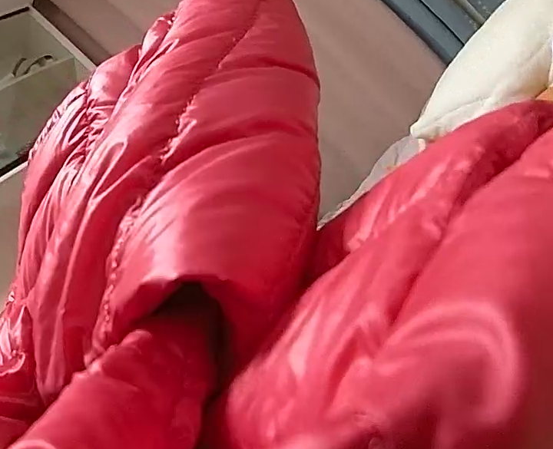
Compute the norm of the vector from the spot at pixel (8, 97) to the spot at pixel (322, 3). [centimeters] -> Looks like 134.0 cm.
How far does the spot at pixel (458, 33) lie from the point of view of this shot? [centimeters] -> Maybe 124.9 cm.
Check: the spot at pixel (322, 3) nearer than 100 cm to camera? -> no
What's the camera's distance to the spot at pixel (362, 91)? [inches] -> I'd say 61.4 in.
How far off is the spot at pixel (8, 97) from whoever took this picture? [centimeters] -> Depth: 175.1 cm.
